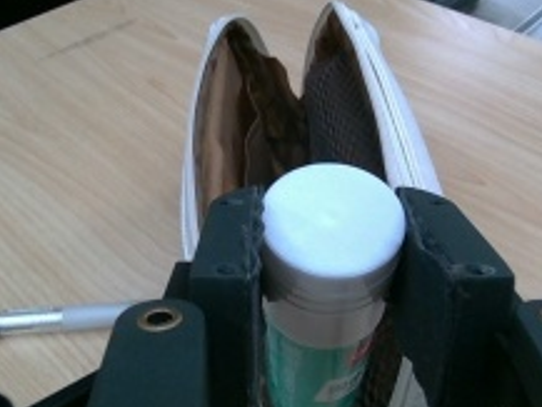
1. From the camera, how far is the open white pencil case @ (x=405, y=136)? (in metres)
0.177 m
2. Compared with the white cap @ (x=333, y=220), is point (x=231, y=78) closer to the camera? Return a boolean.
false
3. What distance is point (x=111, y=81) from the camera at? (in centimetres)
40.7 cm
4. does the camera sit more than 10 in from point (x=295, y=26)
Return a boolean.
true
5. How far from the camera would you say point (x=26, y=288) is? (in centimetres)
27.5 cm
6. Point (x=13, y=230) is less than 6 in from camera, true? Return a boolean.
false
